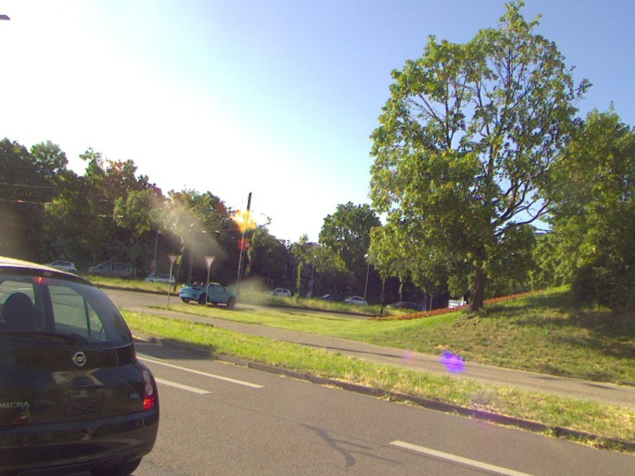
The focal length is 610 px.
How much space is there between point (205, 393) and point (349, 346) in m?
11.7

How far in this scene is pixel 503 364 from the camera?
56.4 feet

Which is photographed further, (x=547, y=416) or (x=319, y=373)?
(x=319, y=373)

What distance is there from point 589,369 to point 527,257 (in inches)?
193

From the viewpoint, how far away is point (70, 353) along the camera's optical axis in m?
3.77

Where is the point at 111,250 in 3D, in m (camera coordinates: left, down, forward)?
(24.83, 1.51, 74.24)

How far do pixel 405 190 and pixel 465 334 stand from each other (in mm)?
5728

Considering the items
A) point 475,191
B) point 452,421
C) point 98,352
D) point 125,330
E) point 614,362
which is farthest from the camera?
point 475,191

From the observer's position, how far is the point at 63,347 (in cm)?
377

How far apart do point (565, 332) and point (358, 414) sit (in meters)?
13.3

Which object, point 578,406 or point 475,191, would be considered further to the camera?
point 475,191

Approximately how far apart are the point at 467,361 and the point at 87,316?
50.5 ft

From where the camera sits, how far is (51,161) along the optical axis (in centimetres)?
7455

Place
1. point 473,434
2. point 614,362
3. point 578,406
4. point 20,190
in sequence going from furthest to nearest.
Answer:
point 20,190 > point 614,362 > point 578,406 > point 473,434

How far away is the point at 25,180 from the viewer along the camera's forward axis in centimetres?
6746

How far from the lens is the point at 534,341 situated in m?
19.3

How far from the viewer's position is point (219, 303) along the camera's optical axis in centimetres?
4057

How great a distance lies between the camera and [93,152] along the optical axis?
76966mm

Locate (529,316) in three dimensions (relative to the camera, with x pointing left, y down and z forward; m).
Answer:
(-7.68, 2.74, 21.93)

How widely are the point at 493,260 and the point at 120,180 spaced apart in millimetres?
63154

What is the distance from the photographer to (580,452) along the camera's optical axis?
8.00 metres

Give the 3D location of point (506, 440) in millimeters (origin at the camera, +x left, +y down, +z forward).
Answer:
(-2582, 2659, 8124)

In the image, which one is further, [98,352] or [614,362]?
[614,362]
